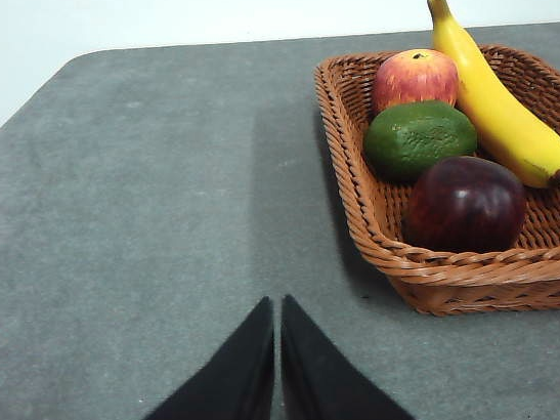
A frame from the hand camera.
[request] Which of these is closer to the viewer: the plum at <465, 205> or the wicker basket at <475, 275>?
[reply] Comparing the plum at <465, 205> and the wicker basket at <475, 275>, the smaller distance from the camera belongs to the wicker basket.
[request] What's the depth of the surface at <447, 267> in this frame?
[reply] The camera sees the surface at <447, 267> at a depth of 8.2 inches.
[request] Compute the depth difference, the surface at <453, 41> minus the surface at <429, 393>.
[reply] The depth of the surface at <453, 41> minus the depth of the surface at <429, 393> comes out to 6.5 inches.
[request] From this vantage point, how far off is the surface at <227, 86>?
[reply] The estimated depth of the surface at <227, 86> from the camera is 21.6 inches.
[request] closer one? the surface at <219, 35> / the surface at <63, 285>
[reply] In this photo, of the surface at <219, 35> and the surface at <63, 285>, the one closer to the camera is the surface at <63, 285>.
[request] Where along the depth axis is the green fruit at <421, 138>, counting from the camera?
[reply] The photo places the green fruit at <421, 138> at a depth of 12.5 inches.
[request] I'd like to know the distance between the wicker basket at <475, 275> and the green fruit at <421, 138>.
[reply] The distance from the wicker basket at <475, 275> to the green fruit at <421, 138> is 5.4 inches.
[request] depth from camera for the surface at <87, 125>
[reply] In this image, the depth of the surface at <87, 125> is roughly 18.8 inches.
